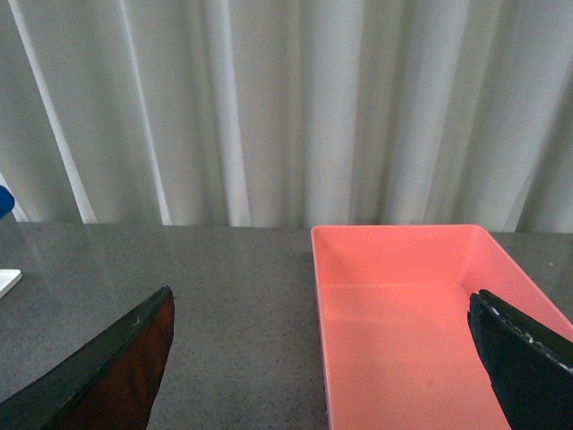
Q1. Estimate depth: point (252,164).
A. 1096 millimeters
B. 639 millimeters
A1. B

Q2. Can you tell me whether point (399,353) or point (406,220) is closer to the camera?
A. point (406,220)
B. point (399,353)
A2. B

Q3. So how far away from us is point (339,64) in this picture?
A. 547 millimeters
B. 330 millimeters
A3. A

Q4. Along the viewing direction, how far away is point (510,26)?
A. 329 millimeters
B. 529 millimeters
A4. B

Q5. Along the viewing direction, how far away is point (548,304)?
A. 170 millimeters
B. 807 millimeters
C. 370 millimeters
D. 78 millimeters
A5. C

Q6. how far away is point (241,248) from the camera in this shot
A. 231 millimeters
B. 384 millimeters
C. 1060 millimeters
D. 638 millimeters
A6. D

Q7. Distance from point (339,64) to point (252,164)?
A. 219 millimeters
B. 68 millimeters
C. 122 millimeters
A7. A

